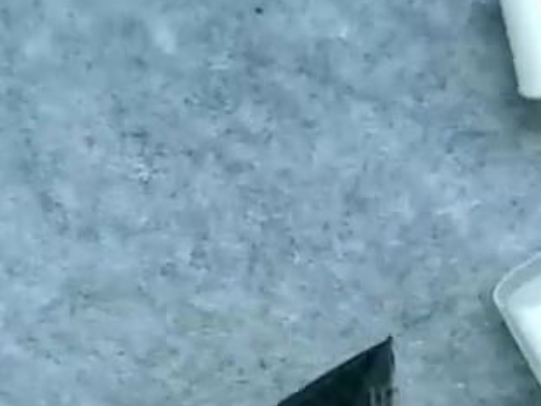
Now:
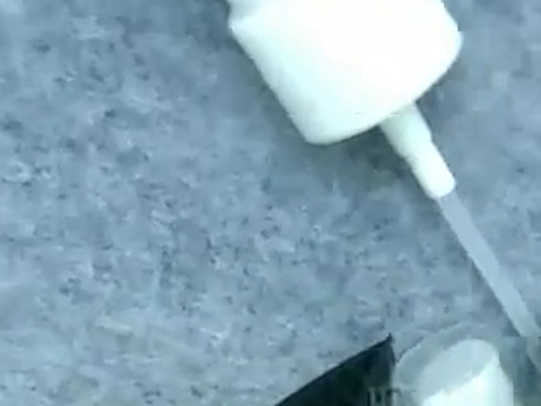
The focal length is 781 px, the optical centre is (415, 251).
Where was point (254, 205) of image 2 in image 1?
[336, 212]
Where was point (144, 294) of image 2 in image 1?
[231, 278]
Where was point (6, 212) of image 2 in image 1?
[123, 204]
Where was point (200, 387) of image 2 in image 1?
[267, 360]
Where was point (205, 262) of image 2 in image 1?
[286, 256]
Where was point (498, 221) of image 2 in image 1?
[534, 237]
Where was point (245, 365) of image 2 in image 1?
[308, 344]
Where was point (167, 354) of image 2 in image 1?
[244, 330]
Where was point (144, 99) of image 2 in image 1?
[256, 120]
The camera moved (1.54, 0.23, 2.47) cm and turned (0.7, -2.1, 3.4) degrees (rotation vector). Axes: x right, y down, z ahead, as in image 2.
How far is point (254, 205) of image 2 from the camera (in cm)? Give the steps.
Match in image 1: (336, 212)
Lens distortion: small
Corrected for the turn = (336, 212) rotated by (-0.7, 2.1, -3.4) degrees = (363, 226)
Disparity in x = 363 - 254 = 109 px
Pixels from centre = 363 - 415 = -52 px
Depth = (focal length × move right - pixels from centre × move ahead) / disparity = (781 × 1.54 - (-52) × 2.47) / 109 = (1202.74 - (-128.44)) / 109 = 1331.18 / 109 = 12.2 cm
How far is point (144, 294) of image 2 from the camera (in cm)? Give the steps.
Match in image 1: (231, 278)
Lens distortion: small
Corrected for the turn = (231, 278) rotated by (-0.7, 2.1, -3.4) degrees = (263, 297)
Disparity in x = 263 - 144 = 119 px
Pixels from centre = 263 - 415 = -152 px
Depth = (focal length × move right - pixels from centre × move ahead) / disparity = (781 × 1.54 - (-152) × 2.47) / 119 = (1202.74 - (-375.44)) / 119 = 1578.18 / 119 = 13.3 cm
